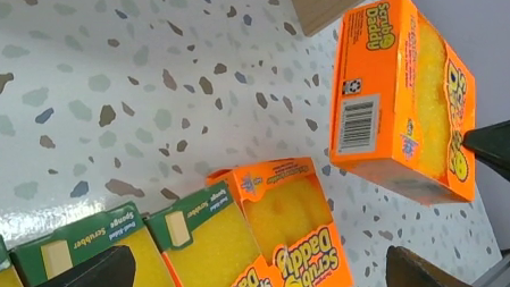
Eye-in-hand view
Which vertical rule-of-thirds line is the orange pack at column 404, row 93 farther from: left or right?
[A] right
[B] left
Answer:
[B]
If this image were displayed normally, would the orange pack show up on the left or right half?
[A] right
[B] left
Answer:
[A]
